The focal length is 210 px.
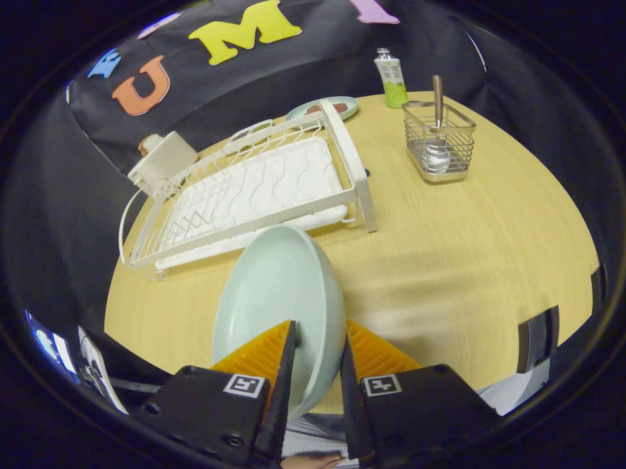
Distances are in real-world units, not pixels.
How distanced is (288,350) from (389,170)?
0.31 metres

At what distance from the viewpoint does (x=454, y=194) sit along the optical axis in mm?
238

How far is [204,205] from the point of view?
37.2 centimetres

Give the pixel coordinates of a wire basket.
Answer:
(440, 142)

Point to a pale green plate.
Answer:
(276, 292)

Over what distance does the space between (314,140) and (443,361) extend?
0.45 m

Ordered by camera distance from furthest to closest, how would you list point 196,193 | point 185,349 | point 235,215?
point 196,193
point 235,215
point 185,349

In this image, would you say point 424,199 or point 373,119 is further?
point 373,119

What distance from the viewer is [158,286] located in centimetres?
30.0

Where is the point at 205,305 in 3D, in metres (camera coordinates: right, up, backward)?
(-0.149, -0.111, -0.248)

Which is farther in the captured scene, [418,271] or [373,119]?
[373,119]

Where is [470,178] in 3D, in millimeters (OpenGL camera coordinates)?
(245, 104, -248)

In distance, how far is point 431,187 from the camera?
256mm

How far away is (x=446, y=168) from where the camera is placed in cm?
22.8

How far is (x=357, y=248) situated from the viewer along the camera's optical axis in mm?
227

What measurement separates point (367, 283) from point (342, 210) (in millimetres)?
94

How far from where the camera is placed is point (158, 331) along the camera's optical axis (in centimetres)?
24.2

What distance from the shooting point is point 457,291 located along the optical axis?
0.16 m

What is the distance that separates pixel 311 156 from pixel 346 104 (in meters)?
0.30

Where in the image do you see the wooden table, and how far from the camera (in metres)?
(469,261), 0.178 metres

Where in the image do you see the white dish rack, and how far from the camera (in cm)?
(261, 188), 34.4 cm
